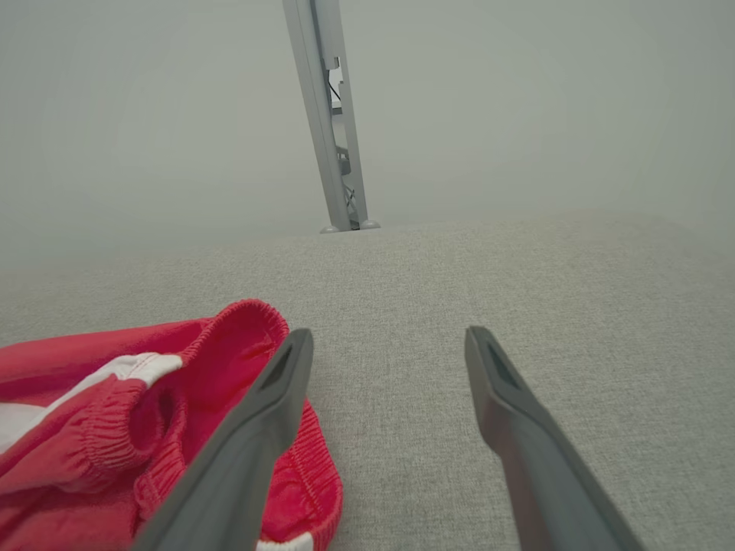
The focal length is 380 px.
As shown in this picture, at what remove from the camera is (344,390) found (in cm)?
21.6

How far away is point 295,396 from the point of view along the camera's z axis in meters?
0.084

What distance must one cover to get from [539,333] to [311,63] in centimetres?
53.5

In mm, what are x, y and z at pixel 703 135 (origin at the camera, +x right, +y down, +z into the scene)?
(571, -239, 617)

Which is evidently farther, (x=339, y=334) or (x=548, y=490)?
(x=339, y=334)

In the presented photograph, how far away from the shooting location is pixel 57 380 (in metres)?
0.185

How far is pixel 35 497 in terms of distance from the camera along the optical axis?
153 millimetres

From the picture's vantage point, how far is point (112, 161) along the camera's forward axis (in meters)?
0.658

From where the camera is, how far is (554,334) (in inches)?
9.36

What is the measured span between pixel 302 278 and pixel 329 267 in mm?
28

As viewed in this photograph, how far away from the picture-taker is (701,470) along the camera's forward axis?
6.09 inches

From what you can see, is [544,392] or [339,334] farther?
[339,334]

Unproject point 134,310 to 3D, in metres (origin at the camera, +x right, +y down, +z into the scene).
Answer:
(-0.194, 0.029, 0.317)

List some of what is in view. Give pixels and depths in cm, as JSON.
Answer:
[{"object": "grey metal post", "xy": [326, 115], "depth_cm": 63.0}]

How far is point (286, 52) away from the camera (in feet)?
1.898

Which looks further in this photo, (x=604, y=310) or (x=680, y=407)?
(x=604, y=310)

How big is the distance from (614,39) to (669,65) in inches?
4.08

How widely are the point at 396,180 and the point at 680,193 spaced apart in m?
0.527
